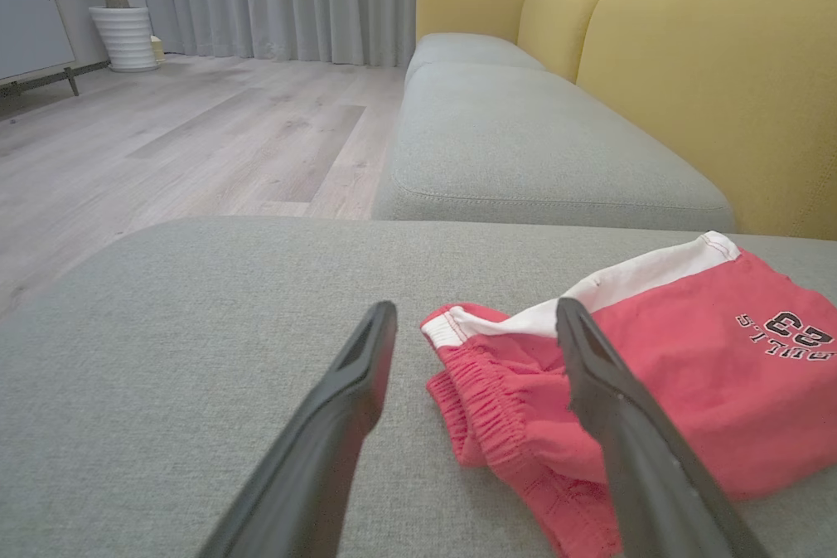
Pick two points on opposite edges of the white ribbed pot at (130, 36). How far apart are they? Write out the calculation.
Actual span ≈ 28.6 cm
Endpoints: (103, 41), (151, 33)
Span in pixels = sqrt((151 - 103)^2 + (41 - 33)^2) = 49 px
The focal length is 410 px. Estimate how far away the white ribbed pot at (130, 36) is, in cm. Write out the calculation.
Depth = focal length * actual span / span in pixels = 410 * 28.6 / 49 = 239.3 cm
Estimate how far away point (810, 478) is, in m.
0.195
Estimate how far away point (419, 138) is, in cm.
68.6
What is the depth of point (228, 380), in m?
0.222
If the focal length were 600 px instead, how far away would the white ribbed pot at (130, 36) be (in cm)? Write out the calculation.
Depth = focal length * actual span / span in pixels = 600 * 28.6 / 49 = 350.2 cm
